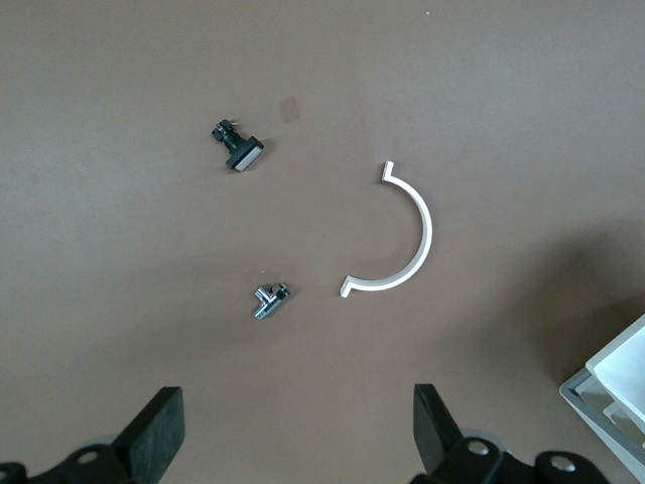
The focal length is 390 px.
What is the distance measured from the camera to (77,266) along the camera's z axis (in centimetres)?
55.5

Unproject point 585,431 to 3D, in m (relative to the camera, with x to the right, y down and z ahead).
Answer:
(0.402, 0.286, 0.601)

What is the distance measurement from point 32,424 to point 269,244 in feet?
1.537

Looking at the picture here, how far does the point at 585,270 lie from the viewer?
21.87 inches

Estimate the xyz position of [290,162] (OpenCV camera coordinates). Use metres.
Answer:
(-0.047, -0.113, 0.529)

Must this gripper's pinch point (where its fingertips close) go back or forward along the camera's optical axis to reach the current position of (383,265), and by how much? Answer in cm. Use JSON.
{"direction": "forward", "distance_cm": 39.0}

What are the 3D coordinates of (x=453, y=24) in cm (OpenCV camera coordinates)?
(16.4, -28.5, 49.8)

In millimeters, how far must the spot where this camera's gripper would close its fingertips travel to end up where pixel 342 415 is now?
477

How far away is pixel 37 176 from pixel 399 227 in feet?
1.654

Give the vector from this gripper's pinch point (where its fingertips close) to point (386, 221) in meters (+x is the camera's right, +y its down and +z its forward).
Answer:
(0.095, -0.097, 0.379)

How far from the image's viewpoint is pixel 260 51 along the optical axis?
0.504 metres

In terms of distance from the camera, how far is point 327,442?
23.80 inches

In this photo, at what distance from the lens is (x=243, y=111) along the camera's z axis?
0.517 meters

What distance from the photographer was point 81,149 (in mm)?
526

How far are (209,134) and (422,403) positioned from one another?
1.568 ft

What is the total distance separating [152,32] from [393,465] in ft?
2.339

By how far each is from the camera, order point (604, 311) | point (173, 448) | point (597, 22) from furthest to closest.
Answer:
point (604, 311) → point (597, 22) → point (173, 448)

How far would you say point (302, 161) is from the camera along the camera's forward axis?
1.735ft

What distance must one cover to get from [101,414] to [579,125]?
81.0 cm

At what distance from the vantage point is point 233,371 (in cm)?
58.4

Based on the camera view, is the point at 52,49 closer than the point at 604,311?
Yes

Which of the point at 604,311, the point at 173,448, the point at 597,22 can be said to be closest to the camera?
the point at 173,448

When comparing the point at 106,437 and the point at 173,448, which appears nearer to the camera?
the point at 173,448

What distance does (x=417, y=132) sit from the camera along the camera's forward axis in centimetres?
52.2

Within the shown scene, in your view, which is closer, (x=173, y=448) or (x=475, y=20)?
(x=173, y=448)

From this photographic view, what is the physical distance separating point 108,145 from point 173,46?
0.519 ft

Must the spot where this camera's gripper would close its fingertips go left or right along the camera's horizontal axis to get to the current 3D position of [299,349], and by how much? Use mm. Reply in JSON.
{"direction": "left", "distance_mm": 28}
